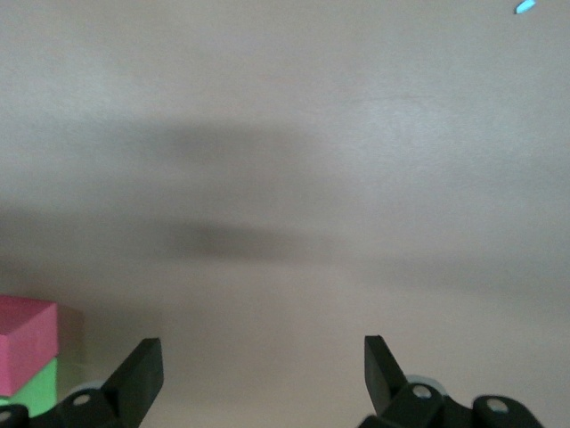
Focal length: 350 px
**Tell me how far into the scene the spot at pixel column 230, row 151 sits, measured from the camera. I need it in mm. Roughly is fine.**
~297 millimetres

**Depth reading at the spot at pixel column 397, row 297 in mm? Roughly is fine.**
~322 millimetres

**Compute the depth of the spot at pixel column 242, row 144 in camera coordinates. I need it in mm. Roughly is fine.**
~295 millimetres

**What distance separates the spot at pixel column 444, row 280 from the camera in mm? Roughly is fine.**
~316 millimetres

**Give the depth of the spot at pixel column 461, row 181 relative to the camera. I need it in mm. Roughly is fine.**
~294 millimetres

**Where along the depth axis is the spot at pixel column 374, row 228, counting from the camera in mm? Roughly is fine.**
~307 millimetres

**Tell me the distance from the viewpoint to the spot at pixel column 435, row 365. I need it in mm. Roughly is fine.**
~337 millimetres

